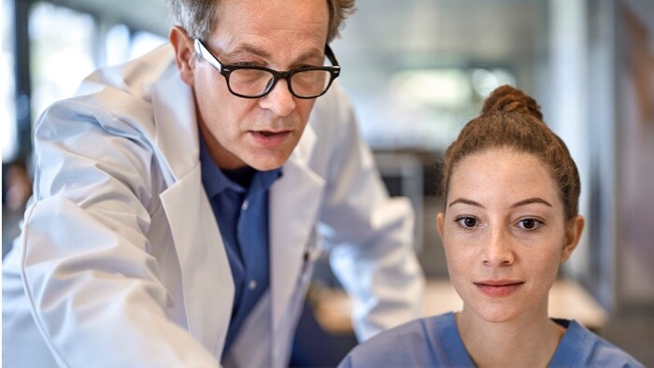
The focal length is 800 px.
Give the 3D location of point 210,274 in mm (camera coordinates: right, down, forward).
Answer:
(-176, 136, 1207)

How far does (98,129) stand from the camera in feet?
3.62

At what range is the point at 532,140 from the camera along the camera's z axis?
108cm

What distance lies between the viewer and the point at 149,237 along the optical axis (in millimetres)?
1130

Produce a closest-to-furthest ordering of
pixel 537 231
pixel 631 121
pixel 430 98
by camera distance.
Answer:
pixel 537 231, pixel 631 121, pixel 430 98

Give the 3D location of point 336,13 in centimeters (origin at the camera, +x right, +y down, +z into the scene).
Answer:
(1, -25, 117)

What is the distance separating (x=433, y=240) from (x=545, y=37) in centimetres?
584

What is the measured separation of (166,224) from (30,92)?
4.93m

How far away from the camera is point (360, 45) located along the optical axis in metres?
12.0

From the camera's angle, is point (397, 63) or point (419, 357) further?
point (397, 63)

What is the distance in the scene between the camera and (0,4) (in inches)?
39.4

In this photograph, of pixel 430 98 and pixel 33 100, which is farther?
pixel 430 98

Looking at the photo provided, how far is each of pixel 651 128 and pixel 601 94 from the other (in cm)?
44

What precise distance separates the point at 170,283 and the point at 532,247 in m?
0.51

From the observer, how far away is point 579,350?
3.49ft

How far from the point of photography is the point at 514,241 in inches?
40.2

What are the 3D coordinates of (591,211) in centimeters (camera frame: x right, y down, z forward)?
(158, 16, 478)

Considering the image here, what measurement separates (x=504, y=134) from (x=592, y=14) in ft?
13.1

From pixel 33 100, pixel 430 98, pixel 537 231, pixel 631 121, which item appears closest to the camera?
pixel 537 231

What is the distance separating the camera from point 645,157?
4.02 m

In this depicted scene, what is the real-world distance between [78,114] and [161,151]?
13cm

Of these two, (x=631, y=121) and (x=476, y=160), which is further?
(x=631, y=121)

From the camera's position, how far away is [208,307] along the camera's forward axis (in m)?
1.20
